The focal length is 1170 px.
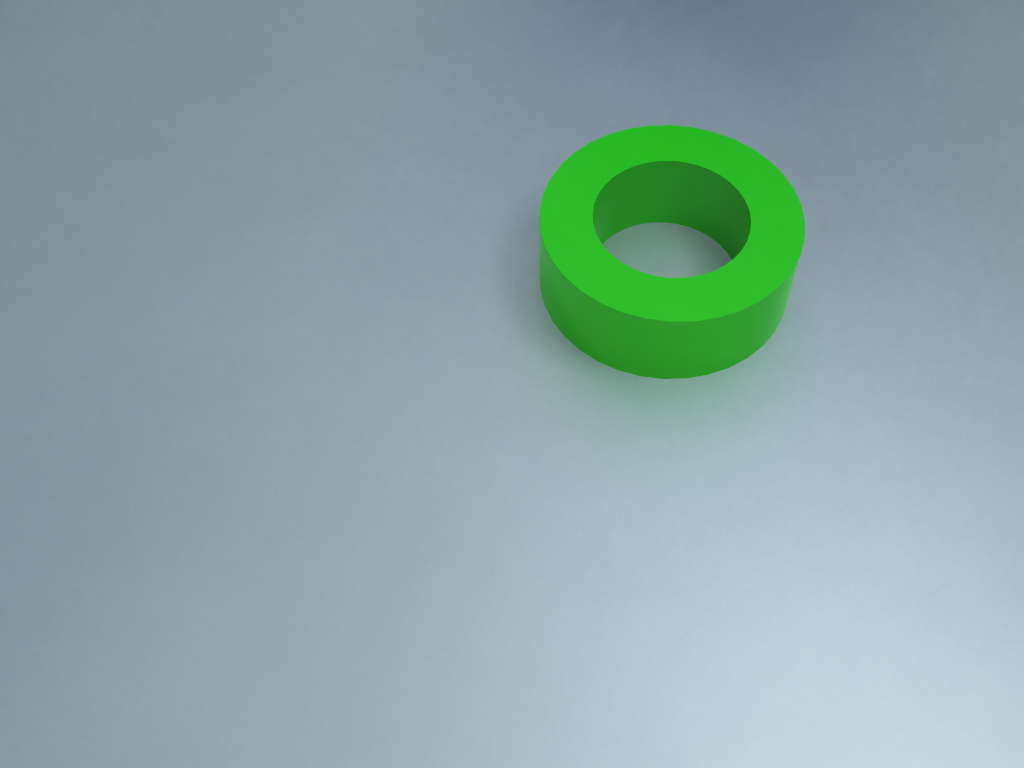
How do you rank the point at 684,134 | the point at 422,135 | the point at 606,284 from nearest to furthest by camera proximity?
the point at 606,284
the point at 684,134
the point at 422,135

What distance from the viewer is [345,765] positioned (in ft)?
0.636

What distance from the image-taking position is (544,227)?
235mm

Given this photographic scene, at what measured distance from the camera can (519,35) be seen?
29.8cm

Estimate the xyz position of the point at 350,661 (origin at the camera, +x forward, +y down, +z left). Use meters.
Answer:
(0.204, 0.049, 0.028)

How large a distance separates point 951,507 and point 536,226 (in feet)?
0.346

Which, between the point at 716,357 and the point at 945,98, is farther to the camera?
the point at 945,98

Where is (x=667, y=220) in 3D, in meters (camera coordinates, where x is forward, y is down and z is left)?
(0.260, -0.037, -0.035)

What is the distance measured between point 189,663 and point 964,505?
0.145 meters

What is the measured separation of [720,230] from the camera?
0.833 feet

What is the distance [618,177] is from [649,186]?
1.0 centimetres

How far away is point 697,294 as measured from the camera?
8.86 inches

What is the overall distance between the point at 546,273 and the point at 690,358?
3.4cm

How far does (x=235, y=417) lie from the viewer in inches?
9.20

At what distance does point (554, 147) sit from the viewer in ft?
0.903

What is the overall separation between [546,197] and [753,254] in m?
0.044

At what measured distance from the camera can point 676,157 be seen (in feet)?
0.807

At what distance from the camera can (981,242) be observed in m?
0.256

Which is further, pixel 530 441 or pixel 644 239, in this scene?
pixel 644 239

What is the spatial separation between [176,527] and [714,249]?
127mm

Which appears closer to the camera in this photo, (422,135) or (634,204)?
(634,204)

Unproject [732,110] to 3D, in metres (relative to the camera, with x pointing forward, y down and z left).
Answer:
(0.281, -0.066, -0.053)

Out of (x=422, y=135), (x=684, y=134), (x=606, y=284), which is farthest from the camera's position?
(x=422, y=135)
